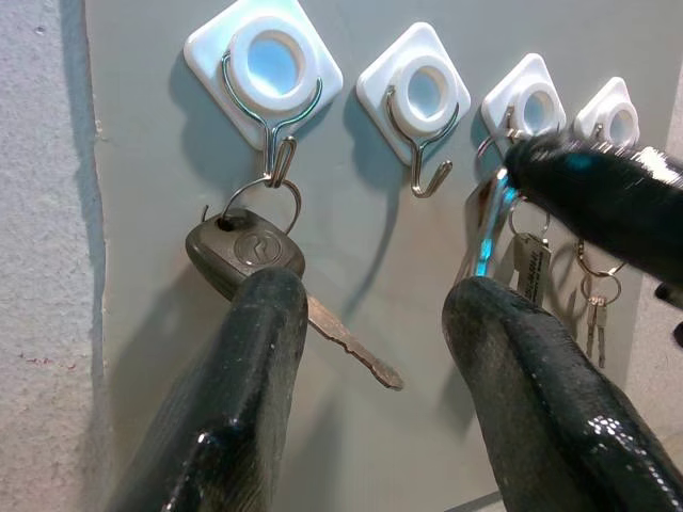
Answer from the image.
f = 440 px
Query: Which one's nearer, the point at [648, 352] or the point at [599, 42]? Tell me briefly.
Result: Going with the point at [599, 42].
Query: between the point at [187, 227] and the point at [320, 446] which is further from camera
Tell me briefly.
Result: I'd go with the point at [320, 446].
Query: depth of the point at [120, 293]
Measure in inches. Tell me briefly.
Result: 5.3 inches, roughly.
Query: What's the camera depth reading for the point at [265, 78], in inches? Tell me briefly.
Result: It's 5.4 inches away.
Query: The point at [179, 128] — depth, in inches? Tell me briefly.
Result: It's 5.3 inches away.
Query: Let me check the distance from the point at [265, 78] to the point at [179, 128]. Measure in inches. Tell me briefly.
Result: My estimate is 1.2 inches.
